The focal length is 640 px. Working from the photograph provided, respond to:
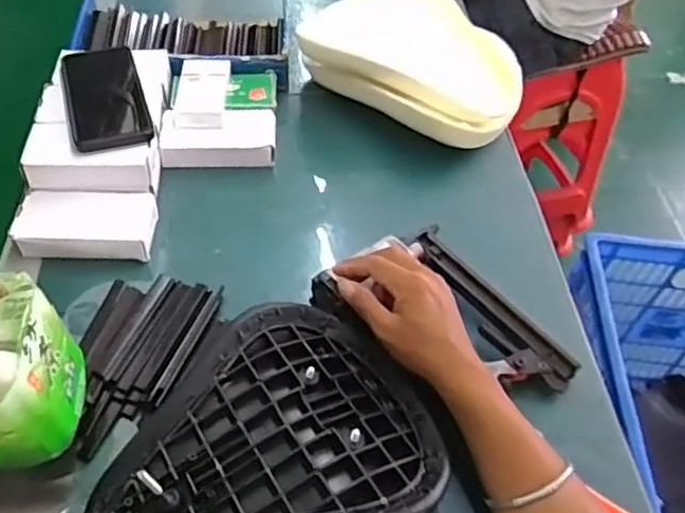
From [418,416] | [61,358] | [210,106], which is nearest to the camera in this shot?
[61,358]

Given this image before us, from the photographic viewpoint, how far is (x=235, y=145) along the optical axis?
2.259ft

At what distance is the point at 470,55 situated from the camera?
76.1cm

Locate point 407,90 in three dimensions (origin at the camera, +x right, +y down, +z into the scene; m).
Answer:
(0.067, -0.178, 0.694)

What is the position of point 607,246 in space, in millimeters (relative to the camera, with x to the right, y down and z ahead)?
(447, -17, 1143)

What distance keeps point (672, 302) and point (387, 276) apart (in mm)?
918

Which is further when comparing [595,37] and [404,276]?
[595,37]

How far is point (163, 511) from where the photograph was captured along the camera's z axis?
0.417m

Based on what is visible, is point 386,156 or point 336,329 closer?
point 336,329

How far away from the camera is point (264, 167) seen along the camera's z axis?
2.322ft

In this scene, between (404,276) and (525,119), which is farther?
(525,119)

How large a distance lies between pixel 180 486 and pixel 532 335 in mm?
308

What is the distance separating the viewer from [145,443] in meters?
0.461

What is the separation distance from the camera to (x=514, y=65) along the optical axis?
742 millimetres

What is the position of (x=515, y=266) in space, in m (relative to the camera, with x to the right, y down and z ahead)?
(0.171, 0.010, 0.664)

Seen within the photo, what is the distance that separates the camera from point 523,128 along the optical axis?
4.386 feet

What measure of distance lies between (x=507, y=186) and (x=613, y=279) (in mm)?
605

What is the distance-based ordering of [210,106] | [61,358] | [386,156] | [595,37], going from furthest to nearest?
[595,37], [386,156], [210,106], [61,358]

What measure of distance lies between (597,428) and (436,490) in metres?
0.179

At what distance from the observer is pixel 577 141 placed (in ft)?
4.703

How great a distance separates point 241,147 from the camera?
27.09 inches

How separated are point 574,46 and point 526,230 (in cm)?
68.1

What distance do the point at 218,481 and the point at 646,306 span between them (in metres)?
1.042
